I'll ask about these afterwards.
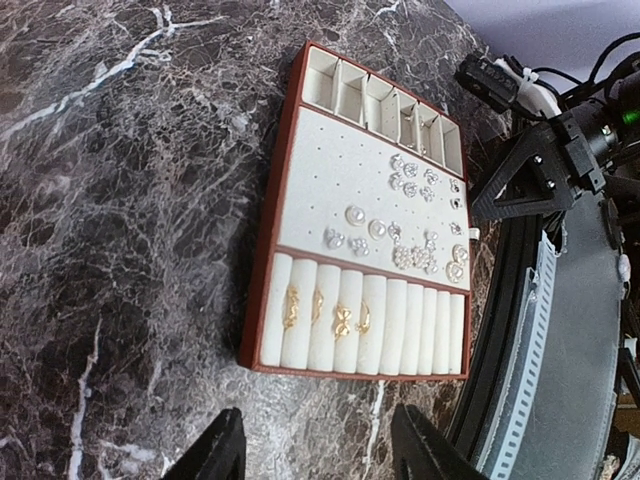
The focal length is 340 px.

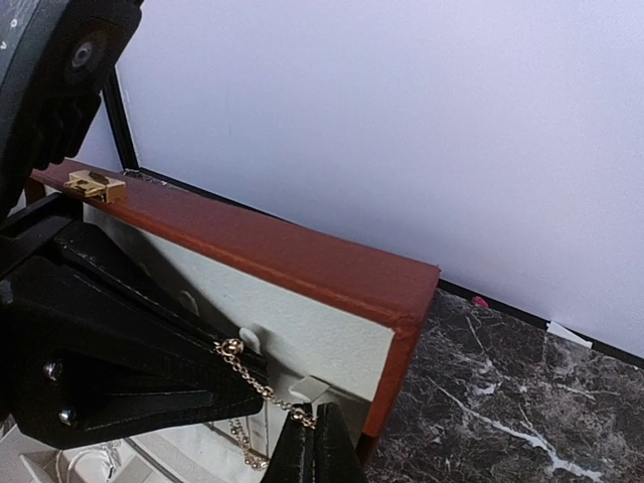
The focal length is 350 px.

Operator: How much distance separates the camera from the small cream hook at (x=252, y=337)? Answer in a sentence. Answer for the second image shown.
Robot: Measured from the camera, the small cream hook at (x=252, y=337) is 3.9 inches away.
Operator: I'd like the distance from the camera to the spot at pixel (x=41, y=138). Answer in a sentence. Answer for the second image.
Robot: The depth at the spot at pixel (x=41, y=138) is 2.4 inches.
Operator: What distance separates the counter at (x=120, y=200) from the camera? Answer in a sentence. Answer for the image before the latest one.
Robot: The range from the camera to the counter at (x=120, y=200) is 6.2 inches.
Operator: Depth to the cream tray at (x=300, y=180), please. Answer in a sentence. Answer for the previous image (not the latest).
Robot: The cream tray at (x=300, y=180) lies at roughly 7.2 inches from the camera.
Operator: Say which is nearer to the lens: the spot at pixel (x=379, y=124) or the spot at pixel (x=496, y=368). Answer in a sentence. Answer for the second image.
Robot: Of the spot at pixel (x=379, y=124) and the spot at pixel (x=496, y=368), nearest the camera position is the spot at pixel (x=496, y=368).
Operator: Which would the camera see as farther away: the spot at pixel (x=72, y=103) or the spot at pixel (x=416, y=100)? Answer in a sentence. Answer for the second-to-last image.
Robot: Between the spot at pixel (x=72, y=103) and the spot at pixel (x=416, y=100), the more distant from the lens is the spot at pixel (x=416, y=100).
